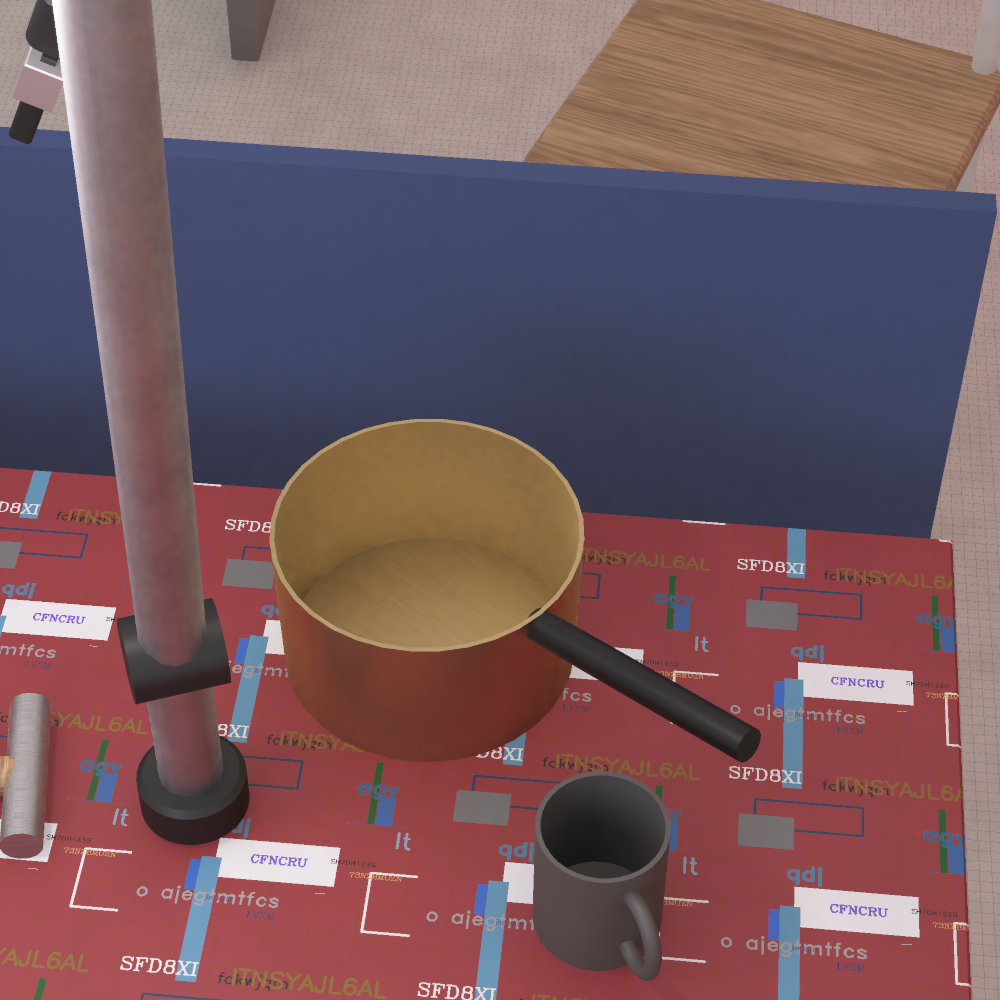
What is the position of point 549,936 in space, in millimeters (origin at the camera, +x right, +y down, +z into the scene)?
(30, 261, 1437)

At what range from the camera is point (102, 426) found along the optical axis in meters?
1.90

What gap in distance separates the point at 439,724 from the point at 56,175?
0.51 metres

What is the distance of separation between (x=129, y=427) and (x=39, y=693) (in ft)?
1.45

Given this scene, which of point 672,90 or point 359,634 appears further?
point 672,90

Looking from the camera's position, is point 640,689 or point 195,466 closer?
point 640,689

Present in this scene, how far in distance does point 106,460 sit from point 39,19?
1.963ft

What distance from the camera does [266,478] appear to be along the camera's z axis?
75.71 inches

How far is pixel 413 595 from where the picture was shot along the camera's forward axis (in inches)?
64.39

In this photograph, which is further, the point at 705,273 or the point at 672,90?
the point at 672,90

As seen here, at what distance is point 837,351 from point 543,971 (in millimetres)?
554

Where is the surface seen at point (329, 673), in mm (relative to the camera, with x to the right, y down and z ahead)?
(-107, 109, 1509)

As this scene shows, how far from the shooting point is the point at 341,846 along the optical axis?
59.03 inches

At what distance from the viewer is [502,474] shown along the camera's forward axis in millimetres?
1609

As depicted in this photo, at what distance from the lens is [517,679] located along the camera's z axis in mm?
1510

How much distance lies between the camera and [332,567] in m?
1.65

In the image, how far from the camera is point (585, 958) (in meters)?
1.43

